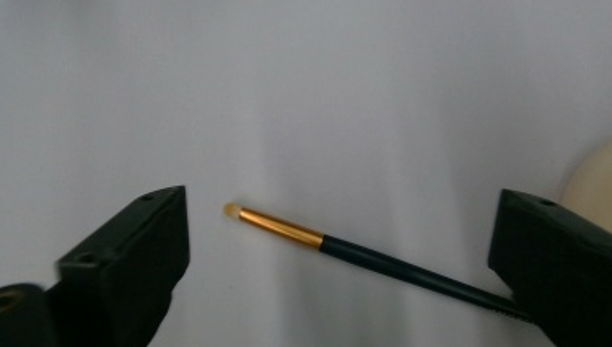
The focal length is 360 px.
Which one is more distant from the lens: the surface at (321,303) or the surface at (524,25)? Return JSON.
=> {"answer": "surface at (524,25)"}
Estimate the true distance between the surface at (524,25) and the surface at (201,21). I need it in centimetres. No need to be exact. Return JSON.
=> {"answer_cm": 15}
which of the surface at (505,292) and the surface at (201,21) does the camera see from farther away
Return JSON.
=> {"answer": "surface at (201,21)"}
How far from the surface at (583,157) is the surface at (321,303) in centimetres? No need to be exact. Return JSON.
=> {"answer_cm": 13}
What is the distance between the camera and the surface at (65,232) in centimetres? No need to be exact. Return JSON.
=> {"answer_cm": 15}
Range to the surface at (583,157) in centimetres? No need to be exact. Return JSON.
=> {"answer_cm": 15}
Depth to the surface at (36,224), please. I need it in centimetres. No need to be exact. Return JSON.
=> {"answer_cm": 15}
